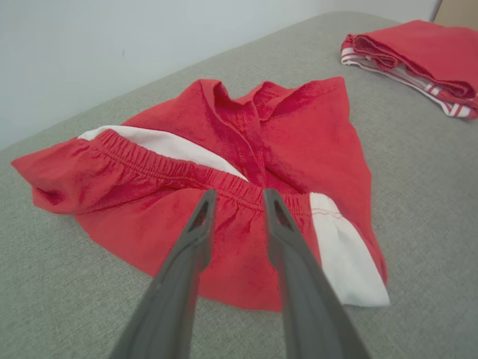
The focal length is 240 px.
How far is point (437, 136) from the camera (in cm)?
23.9
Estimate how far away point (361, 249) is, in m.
0.161
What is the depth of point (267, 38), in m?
0.421
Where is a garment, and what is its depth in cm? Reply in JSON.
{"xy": [127, 176], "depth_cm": 18.7}
